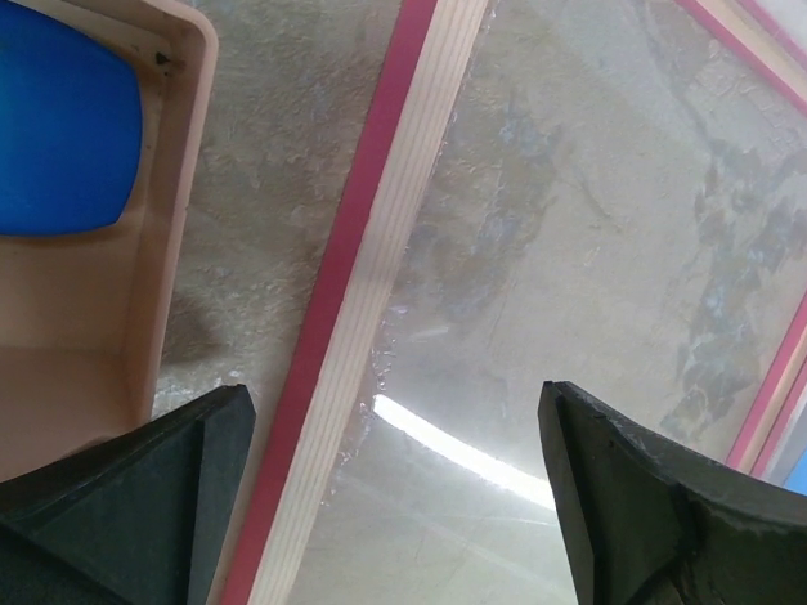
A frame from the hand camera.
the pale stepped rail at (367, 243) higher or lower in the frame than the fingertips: higher
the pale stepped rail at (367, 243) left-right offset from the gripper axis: left: 1 cm
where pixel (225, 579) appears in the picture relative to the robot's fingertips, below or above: below
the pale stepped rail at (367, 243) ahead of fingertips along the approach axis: 5 cm
